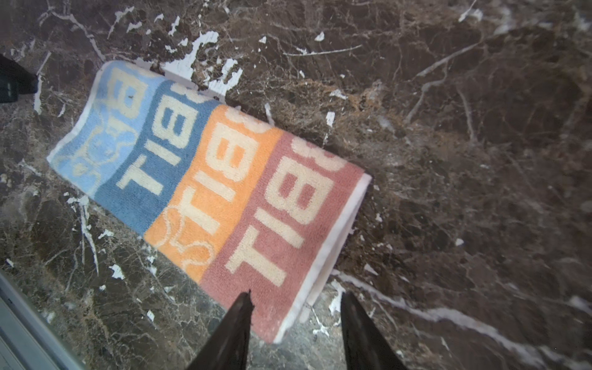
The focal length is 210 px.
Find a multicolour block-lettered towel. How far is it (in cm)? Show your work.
Location: (237, 198)
Edges: (165, 255), (248, 116)
Apparent size = √((248 − 165)² + (255 − 116)²) = 162 px
Actual size ≈ 11.9 cm
Distance from the camera = focal length × actual size ÷ apparent size = 210 × 11.9 ÷ 162 = 15.4 cm
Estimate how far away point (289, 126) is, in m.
0.175
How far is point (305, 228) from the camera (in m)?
0.142
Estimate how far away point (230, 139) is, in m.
0.161
